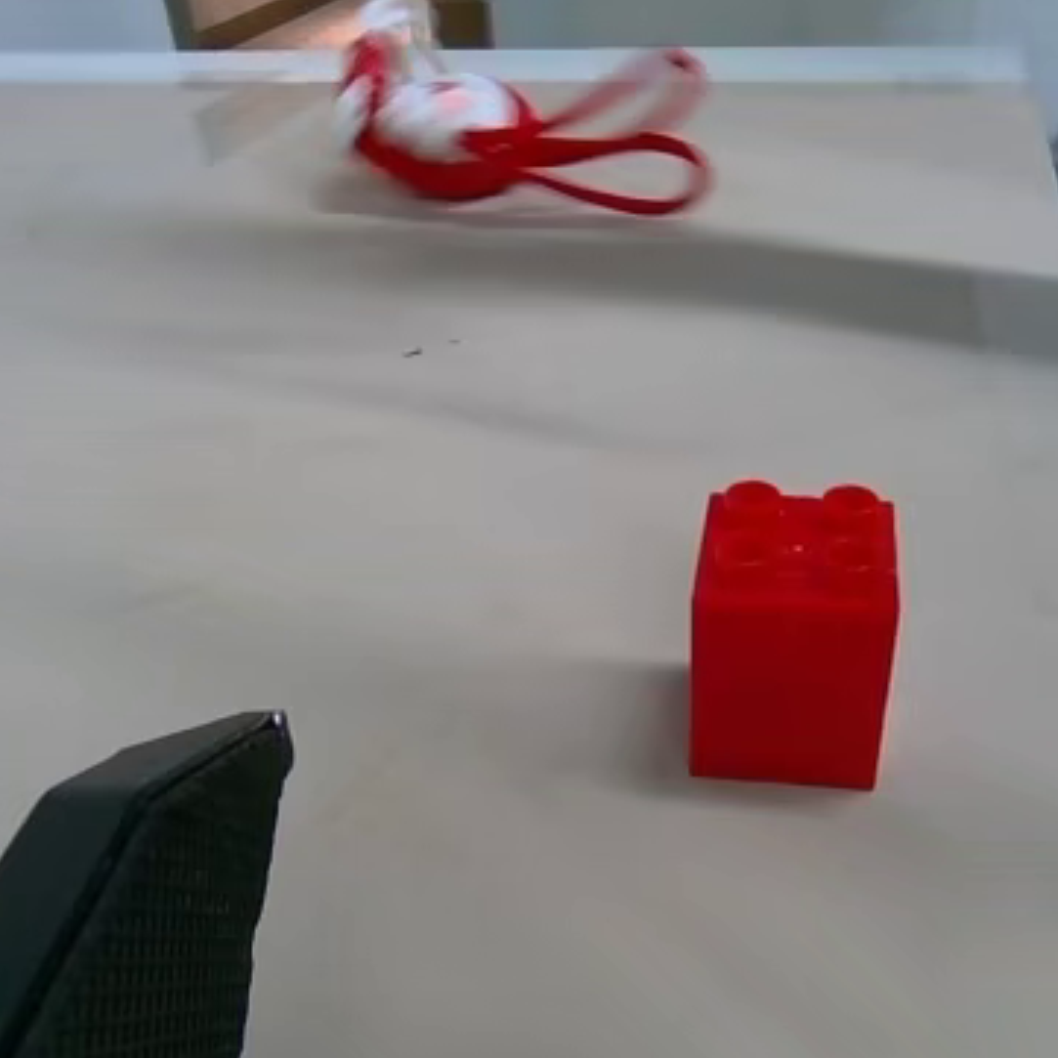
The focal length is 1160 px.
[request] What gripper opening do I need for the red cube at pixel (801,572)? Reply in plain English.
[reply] From the image, the width of the red cube at pixel (801,572) is estimated at 3.2 centimetres.
